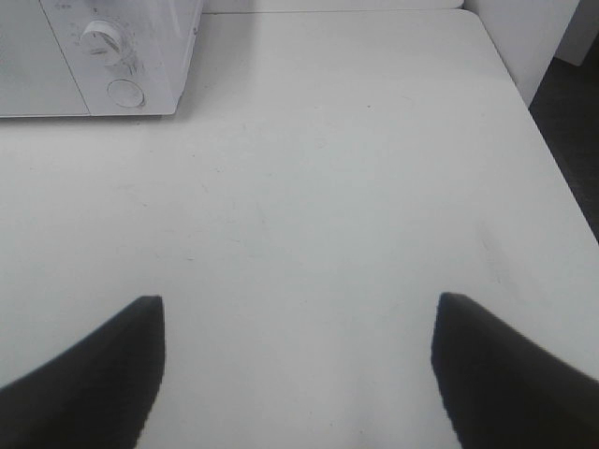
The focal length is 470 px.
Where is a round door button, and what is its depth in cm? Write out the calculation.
Location: (125, 93)
Edges: (109, 93), (143, 93)
Size in pixels = 143 - 109 = 34 px
True size ≈ 3.6 cm
Depth = focal length * true size / size in pixels = 470 * 3.6 / 34 = 49.8 cm
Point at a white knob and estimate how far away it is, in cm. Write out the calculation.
Location: (103, 41)
Edges: (95, 58), (115, 26)
Size in pixels = sqrt((115 - 95)^2 + (58 - 26)^2) = 38 px
True size ≈ 3.5 cm
Depth = focal length * true size / size in pixels = 470 * 3.5 / 38 = 43.3 cm
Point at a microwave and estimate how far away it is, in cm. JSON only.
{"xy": [78, 56], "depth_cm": 46.0}
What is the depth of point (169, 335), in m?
0.374
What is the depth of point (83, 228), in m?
0.442
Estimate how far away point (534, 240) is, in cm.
43.1
